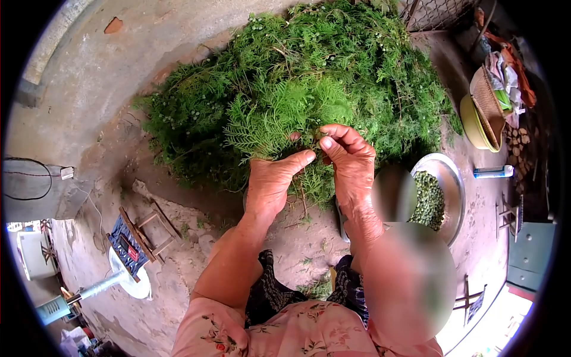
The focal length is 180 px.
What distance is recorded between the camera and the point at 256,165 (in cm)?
24.5

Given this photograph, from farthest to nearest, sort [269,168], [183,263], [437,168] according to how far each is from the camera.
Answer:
[183,263] > [437,168] > [269,168]

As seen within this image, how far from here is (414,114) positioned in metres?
0.550

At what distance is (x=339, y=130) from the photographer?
23.7 cm

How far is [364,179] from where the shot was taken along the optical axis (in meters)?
0.219

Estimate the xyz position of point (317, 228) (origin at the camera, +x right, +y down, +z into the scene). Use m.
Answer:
(0.147, 0.212, 0.727)

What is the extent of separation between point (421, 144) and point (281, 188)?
78.2cm

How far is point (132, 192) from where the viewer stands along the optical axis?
784 millimetres

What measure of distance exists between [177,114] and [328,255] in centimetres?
83.6

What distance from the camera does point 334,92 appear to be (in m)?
0.491

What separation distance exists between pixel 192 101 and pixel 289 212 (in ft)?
1.923

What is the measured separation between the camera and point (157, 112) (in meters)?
0.539

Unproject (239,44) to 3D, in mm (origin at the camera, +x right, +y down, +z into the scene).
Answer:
(-145, -462, 496)

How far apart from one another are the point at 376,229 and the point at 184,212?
801 millimetres

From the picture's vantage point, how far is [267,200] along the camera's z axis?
9.19 inches

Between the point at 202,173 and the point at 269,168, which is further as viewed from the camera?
the point at 202,173

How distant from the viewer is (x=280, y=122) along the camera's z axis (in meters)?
0.257

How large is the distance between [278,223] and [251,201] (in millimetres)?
517

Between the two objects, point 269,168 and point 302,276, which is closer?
point 269,168

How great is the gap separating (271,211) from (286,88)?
384mm

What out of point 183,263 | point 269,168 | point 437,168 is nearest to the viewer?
point 269,168

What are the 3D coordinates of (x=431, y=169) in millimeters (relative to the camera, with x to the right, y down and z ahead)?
(720, -40, 659)
